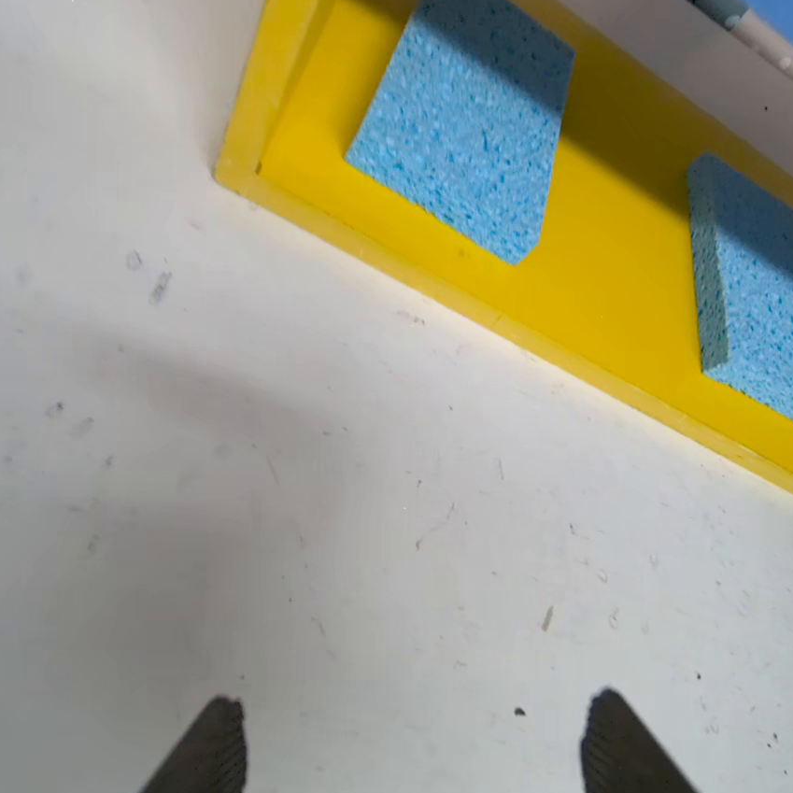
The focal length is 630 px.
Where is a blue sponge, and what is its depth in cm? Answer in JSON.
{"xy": [456, 142], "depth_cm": 23.2}
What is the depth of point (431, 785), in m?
0.173
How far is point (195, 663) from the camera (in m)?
0.158
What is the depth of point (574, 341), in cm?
24.5
